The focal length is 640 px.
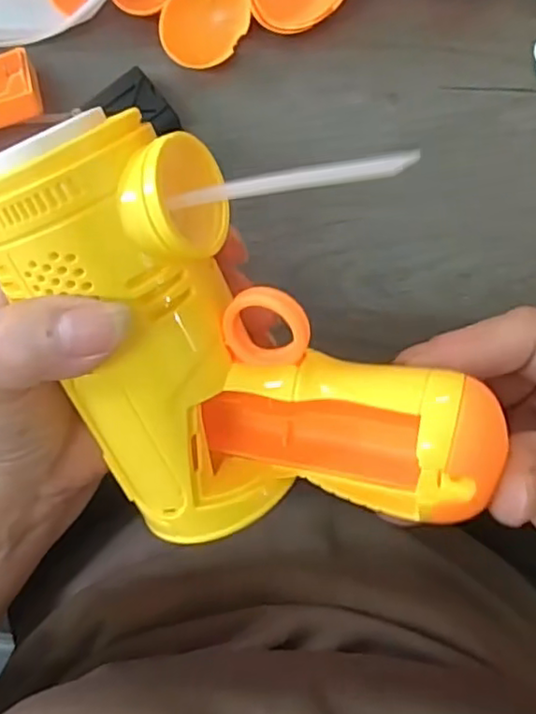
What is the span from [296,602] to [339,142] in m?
0.207

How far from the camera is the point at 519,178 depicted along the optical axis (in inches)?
11.26

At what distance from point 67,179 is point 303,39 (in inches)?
6.99

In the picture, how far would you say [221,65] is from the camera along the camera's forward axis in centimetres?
27.6

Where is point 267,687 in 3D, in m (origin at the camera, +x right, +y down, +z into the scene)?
(-0.001, 0.108, 0.220)

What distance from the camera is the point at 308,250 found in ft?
0.945

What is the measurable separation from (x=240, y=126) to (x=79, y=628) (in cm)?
24.3

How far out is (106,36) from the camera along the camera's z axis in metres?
0.279

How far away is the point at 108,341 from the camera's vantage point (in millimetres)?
152

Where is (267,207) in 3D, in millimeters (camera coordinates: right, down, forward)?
(-1, -69, 287)

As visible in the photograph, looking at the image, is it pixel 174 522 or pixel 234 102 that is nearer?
pixel 174 522

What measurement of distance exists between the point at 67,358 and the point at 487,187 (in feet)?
0.697

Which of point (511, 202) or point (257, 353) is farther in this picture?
point (511, 202)

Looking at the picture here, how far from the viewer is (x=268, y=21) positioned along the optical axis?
270 millimetres

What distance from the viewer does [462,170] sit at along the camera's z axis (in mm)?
285

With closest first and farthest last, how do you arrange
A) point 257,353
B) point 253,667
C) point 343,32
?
point 257,353 < point 253,667 < point 343,32

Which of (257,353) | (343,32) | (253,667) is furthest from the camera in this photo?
(343,32)

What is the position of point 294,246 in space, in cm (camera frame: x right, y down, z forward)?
(1.2, -5.1, 28.8)

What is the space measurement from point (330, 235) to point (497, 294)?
0.078 m

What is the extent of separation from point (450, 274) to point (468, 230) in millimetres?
22

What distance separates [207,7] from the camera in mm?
266

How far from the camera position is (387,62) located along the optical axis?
281 mm

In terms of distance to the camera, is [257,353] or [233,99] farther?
[233,99]
